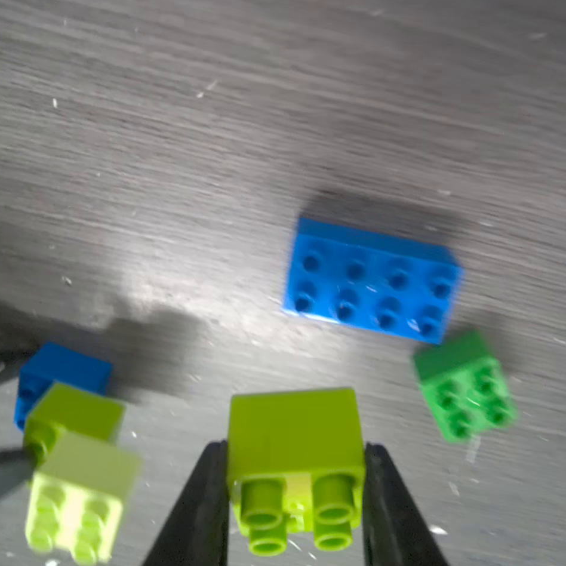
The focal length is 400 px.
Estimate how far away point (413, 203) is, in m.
0.161
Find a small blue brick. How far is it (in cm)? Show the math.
Location: (369, 280)
Opposite edges: (290, 265), (454, 298)
Apparent span = √((454 - 290)² + (298 - 265)²) = 167 px
True span ≈ 6.3 cm
Depth = focal length × true span / apparent span = 400 × 6.3 / 167 = 15.1 cm
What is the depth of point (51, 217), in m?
0.169
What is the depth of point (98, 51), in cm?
14.7
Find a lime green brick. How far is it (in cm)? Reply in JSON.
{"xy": [297, 467], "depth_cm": 9.8}
